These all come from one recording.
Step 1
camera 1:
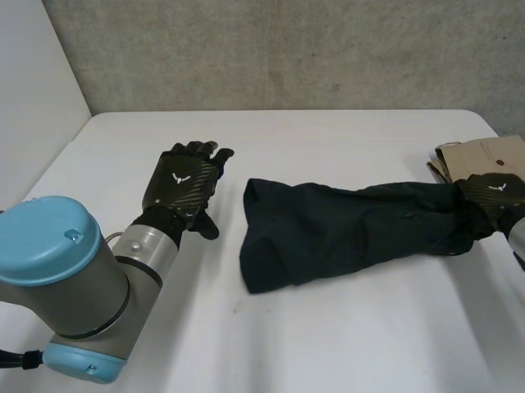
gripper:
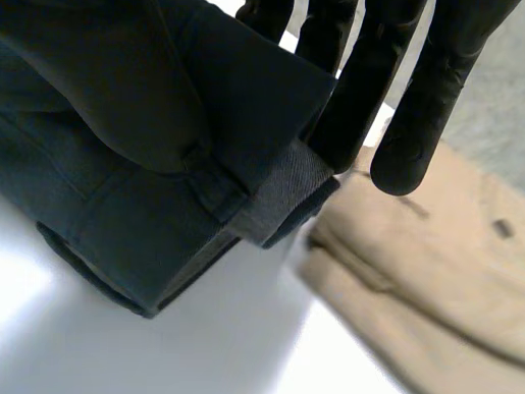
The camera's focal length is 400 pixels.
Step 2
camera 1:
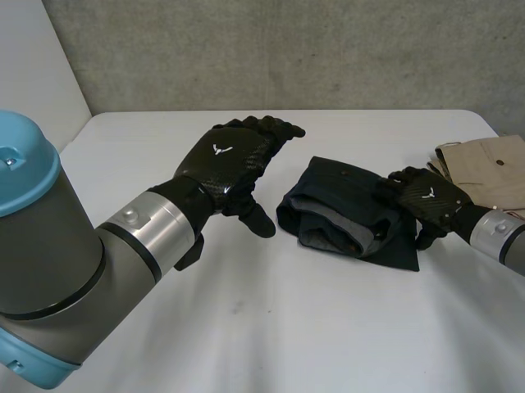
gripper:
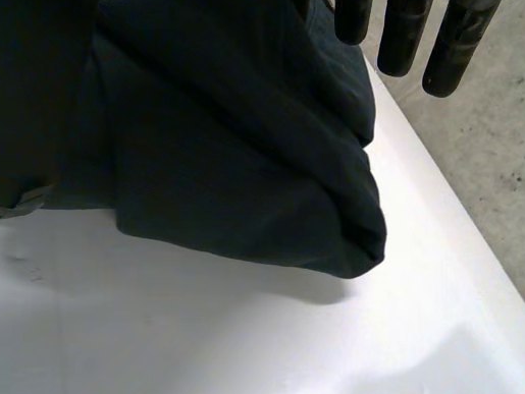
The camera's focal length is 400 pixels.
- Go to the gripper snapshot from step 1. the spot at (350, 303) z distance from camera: 22.4 centimeters
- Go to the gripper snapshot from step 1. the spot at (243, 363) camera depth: 17.9 centimeters
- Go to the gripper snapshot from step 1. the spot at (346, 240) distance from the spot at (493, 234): 13.8 centimeters
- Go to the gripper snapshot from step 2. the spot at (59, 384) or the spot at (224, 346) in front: the spot at (59, 384)
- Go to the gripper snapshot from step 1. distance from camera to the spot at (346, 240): 22.9 centimeters
